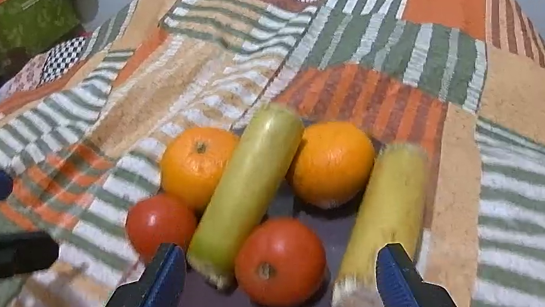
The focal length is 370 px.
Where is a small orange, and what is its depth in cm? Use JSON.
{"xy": [334, 160], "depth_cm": 23.2}
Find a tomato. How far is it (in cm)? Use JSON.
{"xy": [158, 219], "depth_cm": 21.5}
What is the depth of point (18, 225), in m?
0.275
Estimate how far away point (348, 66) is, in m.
0.357
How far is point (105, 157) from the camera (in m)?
0.341
